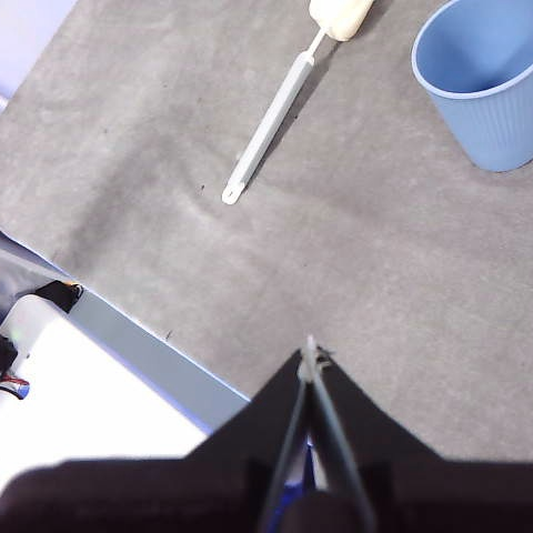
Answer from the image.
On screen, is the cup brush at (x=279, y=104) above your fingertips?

Yes.

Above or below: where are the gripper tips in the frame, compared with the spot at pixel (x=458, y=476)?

The gripper tips appear above the spot at pixel (x=458, y=476) in the frame.

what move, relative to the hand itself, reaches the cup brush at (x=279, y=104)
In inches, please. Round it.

1 inch to the left / 2 inches up / 16 inches forward.

